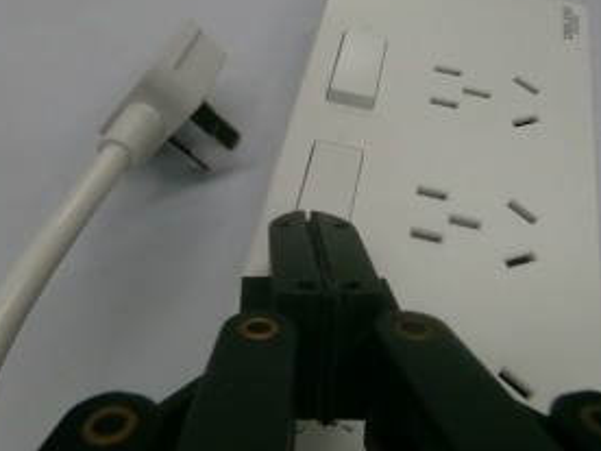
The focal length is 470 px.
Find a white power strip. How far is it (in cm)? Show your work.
Location: (440, 151)
Edges: (291, 126), (595, 218)
Apparent span = √((595 − 291)² + (218 − 126)²) = 318 px
True span ≈ 8.3 cm
Depth = focal length × true span / apparent span = 470 × 8.3 / 318 = 12.3 cm
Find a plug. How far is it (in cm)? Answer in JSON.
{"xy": [164, 101], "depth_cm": 12.6}
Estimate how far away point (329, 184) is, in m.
0.124
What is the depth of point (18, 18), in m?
0.188
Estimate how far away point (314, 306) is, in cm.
7.6
